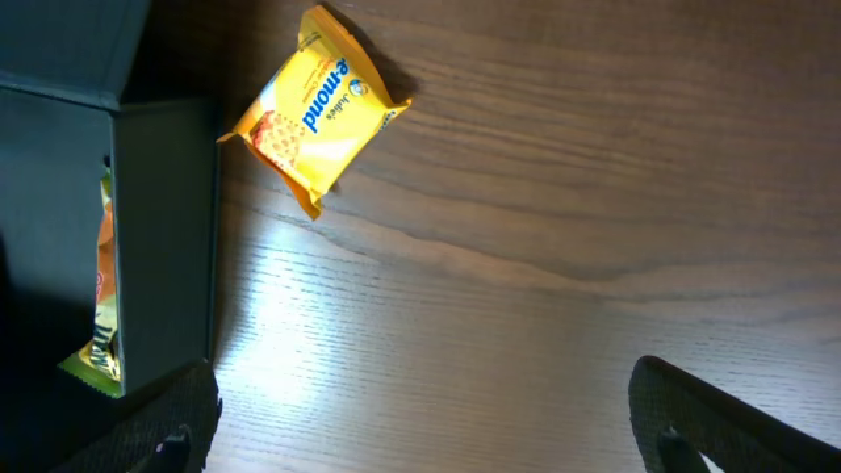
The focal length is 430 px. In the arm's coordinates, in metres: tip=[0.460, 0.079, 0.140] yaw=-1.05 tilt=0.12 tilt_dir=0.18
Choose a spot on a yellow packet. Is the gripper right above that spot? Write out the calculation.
Yellow packet: at (322, 107)
Where the gripper would land: (407, 216)
Offset right in the picture ≈ -0.038 m
Offset up in the picture ≈ 0.059 m
Picture right, in the arm's axes = (cos(yaw), sin(yaw)) = (cos(-1.05), sin(-1.05)) = (0.498, -0.867)
Picture up, in the arm's axes = (-sin(yaw), cos(yaw)) = (0.867, 0.498)
Move = offset right × picture right + offset up × picture up = -0.038 × (0.498, -0.867) + 0.059 × (0.867, 0.498) = (0.032, 0.062) m
Goal = tip + move = (0.460, 0.079) + (0.032, 0.062) = (0.492, 0.141) m
Distance to move = √(0.032² + 0.062²) = 0.070 m
Lined up (within 0.02 m)? 0.070 ≥ 0.02, so no
